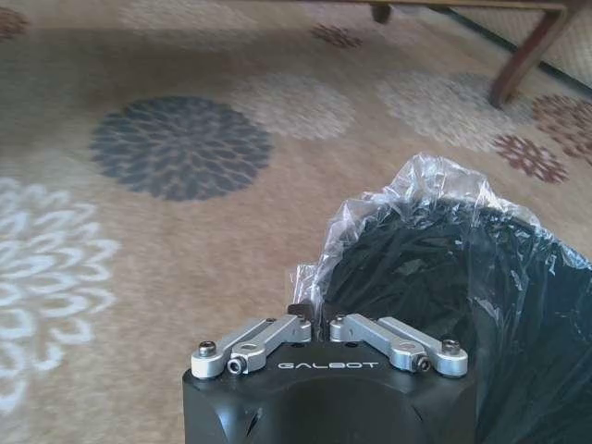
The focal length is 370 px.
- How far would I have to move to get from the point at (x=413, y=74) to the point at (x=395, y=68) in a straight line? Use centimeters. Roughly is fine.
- The distance is about 6 centimeters.
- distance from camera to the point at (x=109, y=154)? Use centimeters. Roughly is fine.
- It's roughly 72 centimeters from the lens.
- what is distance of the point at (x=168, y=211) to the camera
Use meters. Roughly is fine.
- 0.65 meters, roughly.
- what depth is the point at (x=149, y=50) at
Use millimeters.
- Depth: 1033 millimeters.
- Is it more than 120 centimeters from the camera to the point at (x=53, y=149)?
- No.
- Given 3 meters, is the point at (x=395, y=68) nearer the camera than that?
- Yes.
